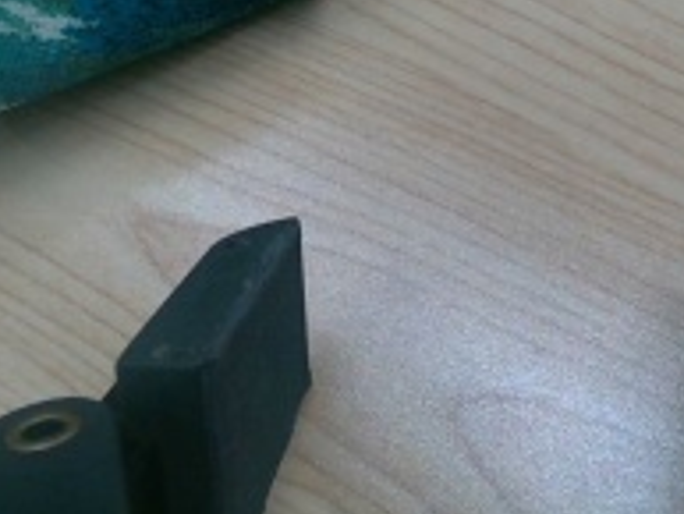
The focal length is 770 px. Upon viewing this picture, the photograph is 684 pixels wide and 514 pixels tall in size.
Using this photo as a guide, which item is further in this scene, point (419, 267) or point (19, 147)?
point (19, 147)

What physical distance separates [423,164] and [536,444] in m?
0.048

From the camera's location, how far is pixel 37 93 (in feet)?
0.409

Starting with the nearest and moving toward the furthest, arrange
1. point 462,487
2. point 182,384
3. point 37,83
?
point 182,384 < point 462,487 < point 37,83

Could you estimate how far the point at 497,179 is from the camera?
121mm

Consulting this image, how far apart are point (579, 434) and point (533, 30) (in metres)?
0.074

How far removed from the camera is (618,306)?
4.24 inches

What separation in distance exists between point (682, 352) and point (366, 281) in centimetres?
4.7

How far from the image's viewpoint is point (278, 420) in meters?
0.084

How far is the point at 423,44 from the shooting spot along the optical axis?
0.136 m

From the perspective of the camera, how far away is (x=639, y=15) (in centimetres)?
13.3

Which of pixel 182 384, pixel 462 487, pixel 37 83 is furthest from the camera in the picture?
pixel 37 83

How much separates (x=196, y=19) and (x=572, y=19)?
0.066 m

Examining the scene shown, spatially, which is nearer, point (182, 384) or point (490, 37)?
point (182, 384)

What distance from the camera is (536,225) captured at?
0.116 metres

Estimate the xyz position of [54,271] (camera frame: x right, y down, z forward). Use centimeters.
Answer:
(-4.2, 0.2, 12.3)

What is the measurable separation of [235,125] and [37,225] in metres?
0.034

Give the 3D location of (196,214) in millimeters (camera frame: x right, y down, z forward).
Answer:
(-22, -7, 125)

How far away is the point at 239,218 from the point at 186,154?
16mm

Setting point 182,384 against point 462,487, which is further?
point 462,487

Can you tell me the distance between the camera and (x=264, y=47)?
140mm

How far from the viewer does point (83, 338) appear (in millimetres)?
117

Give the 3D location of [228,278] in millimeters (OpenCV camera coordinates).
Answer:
(-11, 2, 82)
